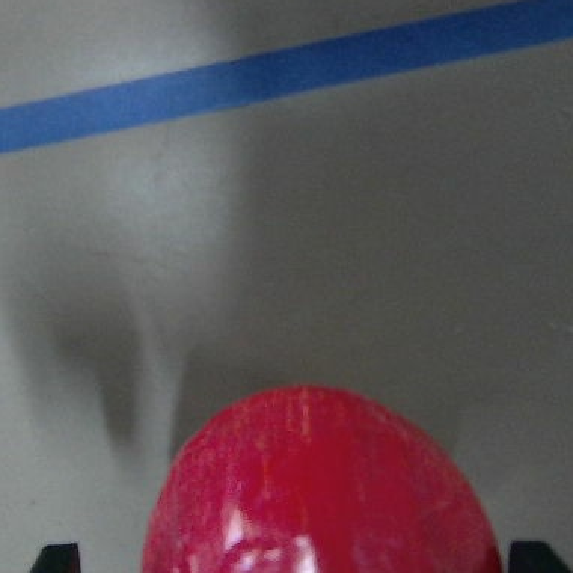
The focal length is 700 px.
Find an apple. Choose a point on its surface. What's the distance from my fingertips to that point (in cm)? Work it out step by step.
Where the fingertips would meet: pixel (297, 551), depth ~ 16.0 cm
Apple: pixel (321, 523), depth ~ 13.0 cm
Ahead = object depth - fingertip depth = 13.0 - 16.0 = -3.0 cm
Right of the fingertips ~ 0.2 cm
Down from the fingertips ~ -1.6 cm
Straight-line distance = sqrt(ahead**2 + right**2 + down**2) = sqrt((-3.0)**2 + 0.2**2 + (-1.6)**2) = 3.4 cm
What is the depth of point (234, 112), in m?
0.159
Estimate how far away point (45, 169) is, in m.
0.164
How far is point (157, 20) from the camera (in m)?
0.154
